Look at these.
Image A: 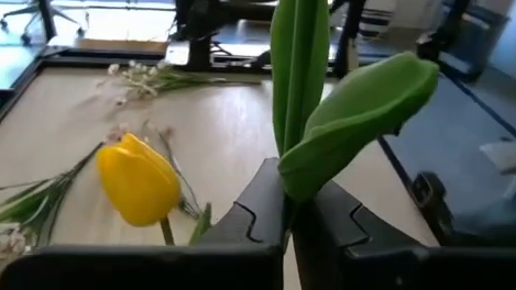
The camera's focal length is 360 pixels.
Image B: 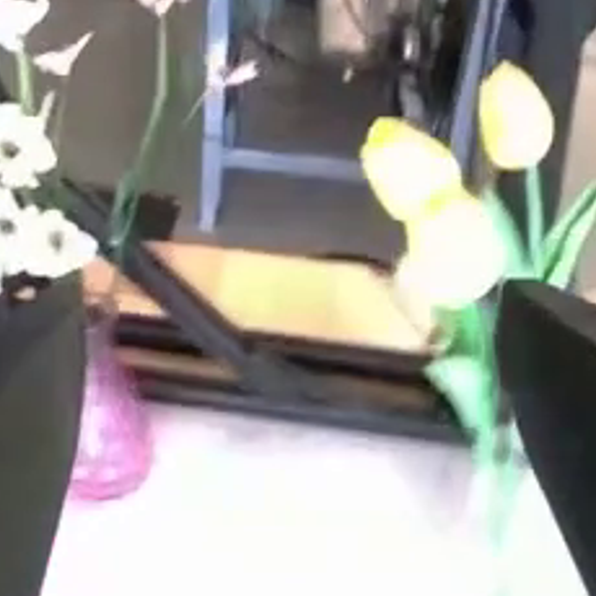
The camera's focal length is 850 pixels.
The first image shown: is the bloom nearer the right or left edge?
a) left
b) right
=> a)
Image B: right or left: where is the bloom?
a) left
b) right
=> b)
